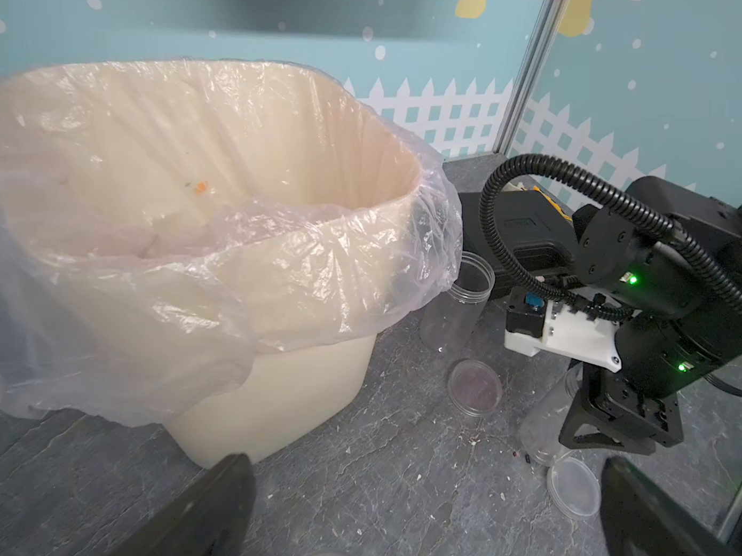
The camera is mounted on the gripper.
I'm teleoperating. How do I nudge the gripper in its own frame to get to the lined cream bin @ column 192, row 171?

left by 201 millimetres, up by 22 millimetres and forward by 253 millimetres

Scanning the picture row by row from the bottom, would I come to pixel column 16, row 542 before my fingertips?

yes

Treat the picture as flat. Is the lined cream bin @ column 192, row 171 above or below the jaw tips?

above

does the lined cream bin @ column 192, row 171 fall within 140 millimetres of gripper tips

no

